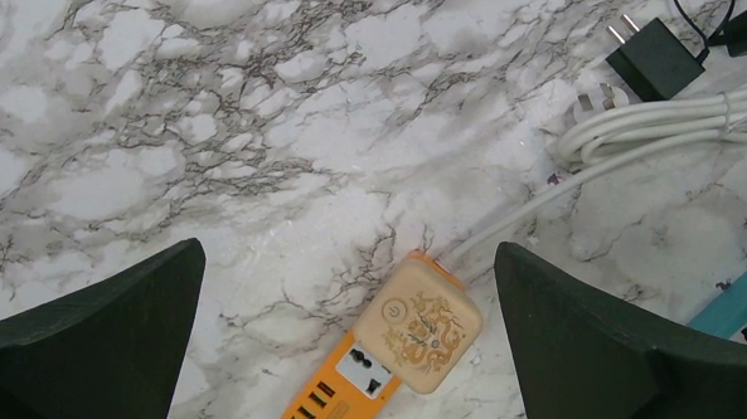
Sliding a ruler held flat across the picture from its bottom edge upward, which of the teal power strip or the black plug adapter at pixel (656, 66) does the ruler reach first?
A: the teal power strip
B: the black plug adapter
A
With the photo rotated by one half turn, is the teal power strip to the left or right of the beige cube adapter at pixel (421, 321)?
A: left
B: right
A
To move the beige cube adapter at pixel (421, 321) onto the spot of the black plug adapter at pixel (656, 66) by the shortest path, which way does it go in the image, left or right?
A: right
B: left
A
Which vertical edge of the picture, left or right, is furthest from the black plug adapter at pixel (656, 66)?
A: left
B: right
A
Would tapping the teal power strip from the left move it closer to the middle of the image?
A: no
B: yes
A
